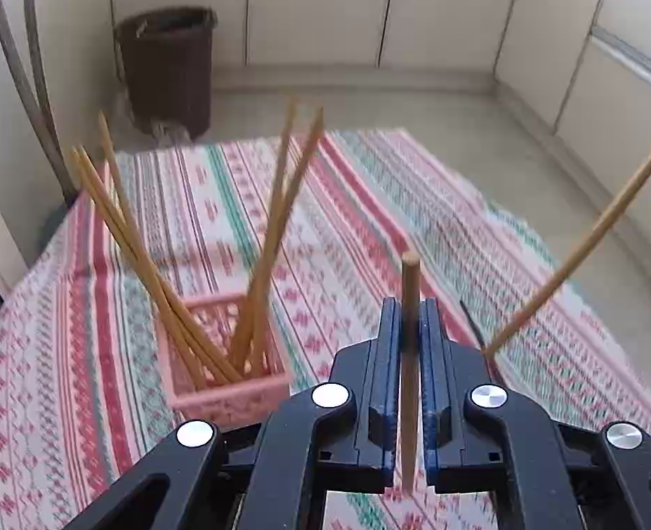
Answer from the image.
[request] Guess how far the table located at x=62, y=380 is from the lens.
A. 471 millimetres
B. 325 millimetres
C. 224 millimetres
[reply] B
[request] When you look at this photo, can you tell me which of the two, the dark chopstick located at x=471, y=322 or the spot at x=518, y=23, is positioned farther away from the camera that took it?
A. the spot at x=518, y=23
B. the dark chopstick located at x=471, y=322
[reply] A
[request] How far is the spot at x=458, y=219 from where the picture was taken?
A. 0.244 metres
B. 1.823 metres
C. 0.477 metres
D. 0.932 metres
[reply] C
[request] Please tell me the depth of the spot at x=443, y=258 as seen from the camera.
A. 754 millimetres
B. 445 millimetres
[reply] B
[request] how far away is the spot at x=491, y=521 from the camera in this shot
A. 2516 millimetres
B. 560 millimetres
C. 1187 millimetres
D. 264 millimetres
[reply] D
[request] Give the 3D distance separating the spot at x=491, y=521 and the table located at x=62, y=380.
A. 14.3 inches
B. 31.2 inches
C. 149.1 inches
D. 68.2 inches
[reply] A
